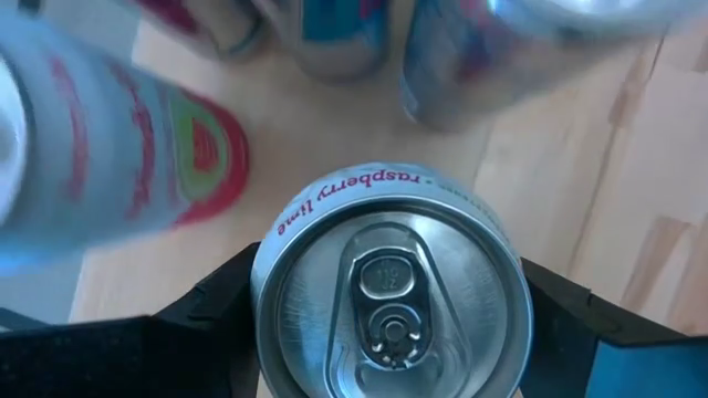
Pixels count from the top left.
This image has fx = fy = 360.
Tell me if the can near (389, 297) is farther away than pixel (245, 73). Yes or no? no
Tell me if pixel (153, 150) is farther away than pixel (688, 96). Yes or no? no
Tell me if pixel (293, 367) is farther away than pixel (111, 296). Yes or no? no
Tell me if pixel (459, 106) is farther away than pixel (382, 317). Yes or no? yes
